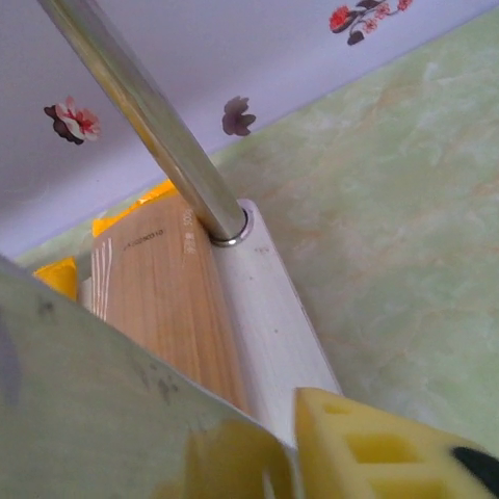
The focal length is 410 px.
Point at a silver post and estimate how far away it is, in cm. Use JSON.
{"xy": [79, 20], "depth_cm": 15.8}
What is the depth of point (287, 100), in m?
0.377
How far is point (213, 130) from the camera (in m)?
0.385
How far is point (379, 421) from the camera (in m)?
0.072
